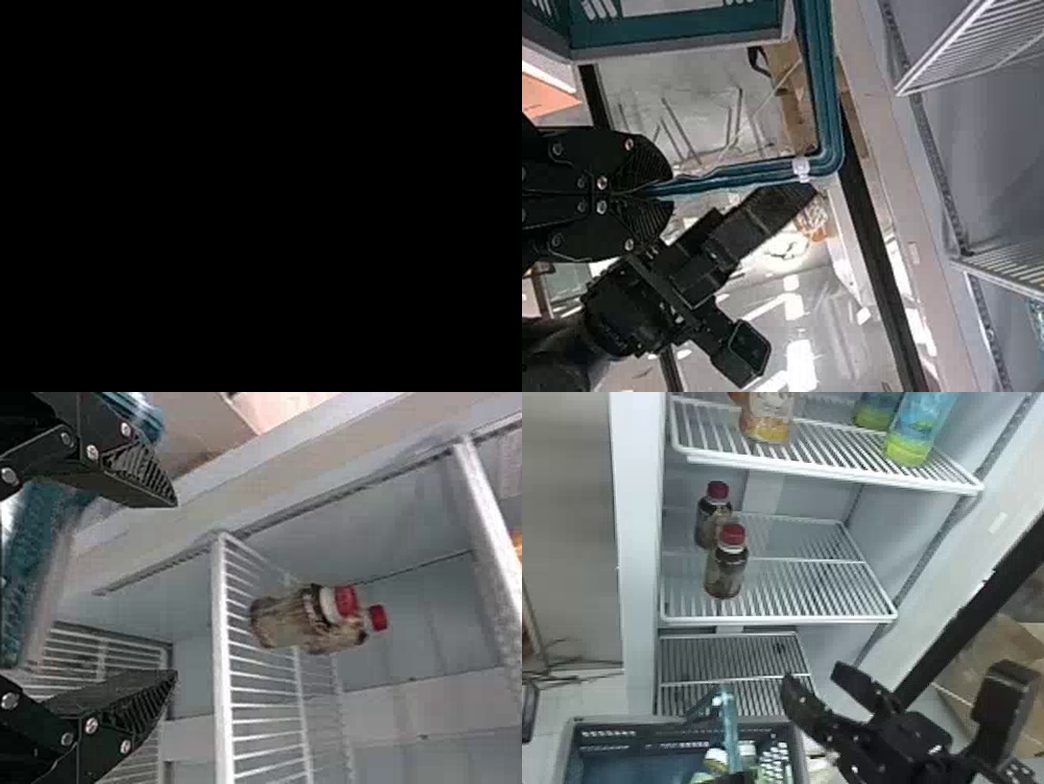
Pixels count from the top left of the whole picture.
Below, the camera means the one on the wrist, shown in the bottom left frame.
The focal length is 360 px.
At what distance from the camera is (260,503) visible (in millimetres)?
414

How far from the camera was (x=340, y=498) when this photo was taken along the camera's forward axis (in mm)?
408

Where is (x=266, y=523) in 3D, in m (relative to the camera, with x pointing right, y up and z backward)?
(0.008, 0.082, -0.451)

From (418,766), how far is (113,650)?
2.151 feet

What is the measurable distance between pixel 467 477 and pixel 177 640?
2.582 feet

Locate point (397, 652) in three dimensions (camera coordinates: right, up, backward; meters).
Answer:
(0.243, -0.115, -0.610)

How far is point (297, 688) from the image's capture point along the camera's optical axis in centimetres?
50.0

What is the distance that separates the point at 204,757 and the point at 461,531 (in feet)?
2.187

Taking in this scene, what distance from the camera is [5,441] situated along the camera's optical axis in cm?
11.1

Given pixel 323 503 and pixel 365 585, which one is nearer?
pixel 323 503

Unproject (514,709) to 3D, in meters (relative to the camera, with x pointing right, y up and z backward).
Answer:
(0.370, -0.178, -0.479)

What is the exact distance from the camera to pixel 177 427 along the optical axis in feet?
3.963

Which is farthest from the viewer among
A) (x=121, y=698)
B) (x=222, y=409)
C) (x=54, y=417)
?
(x=222, y=409)

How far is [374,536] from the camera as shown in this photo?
1.631ft

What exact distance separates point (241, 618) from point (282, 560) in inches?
5.87

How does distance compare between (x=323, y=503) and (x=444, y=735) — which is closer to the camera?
(x=323, y=503)

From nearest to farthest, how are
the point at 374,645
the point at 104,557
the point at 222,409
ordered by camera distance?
the point at 104,557 → the point at 374,645 → the point at 222,409

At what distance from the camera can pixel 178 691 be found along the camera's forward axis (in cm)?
88.7

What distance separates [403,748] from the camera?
1.829 feet

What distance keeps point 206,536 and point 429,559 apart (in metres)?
0.376

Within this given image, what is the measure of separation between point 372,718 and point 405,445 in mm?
448

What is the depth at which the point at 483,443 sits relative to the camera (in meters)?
0.334
